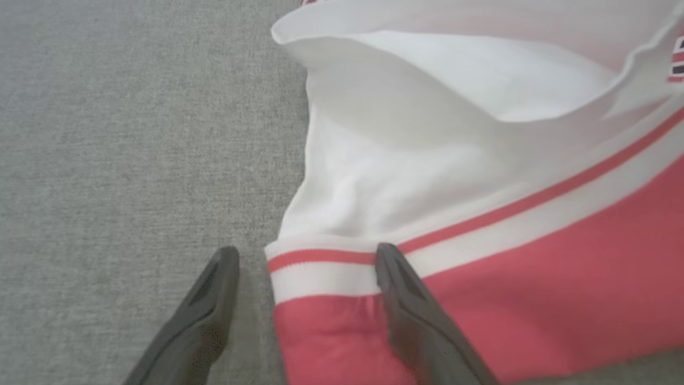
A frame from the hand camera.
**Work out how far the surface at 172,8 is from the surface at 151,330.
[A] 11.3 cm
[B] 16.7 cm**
B

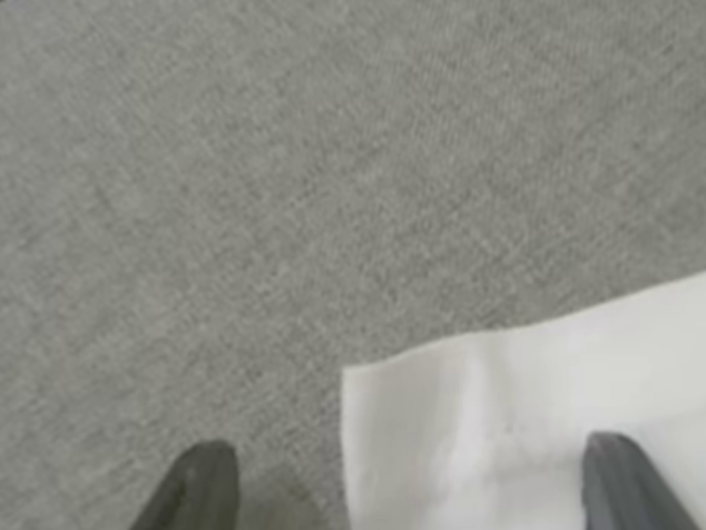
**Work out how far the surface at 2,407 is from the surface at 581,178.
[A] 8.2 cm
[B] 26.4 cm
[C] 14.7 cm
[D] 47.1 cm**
A

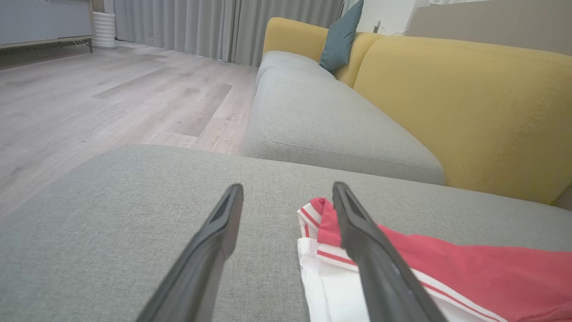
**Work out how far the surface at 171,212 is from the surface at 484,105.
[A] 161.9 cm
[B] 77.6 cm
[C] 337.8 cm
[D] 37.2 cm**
B

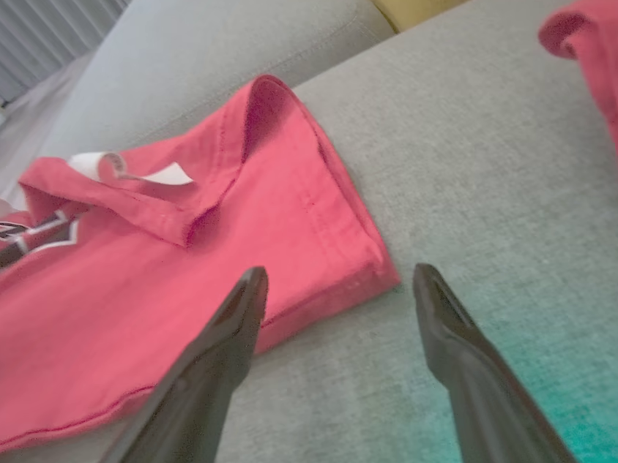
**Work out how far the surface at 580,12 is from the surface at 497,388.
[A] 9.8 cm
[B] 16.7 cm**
A

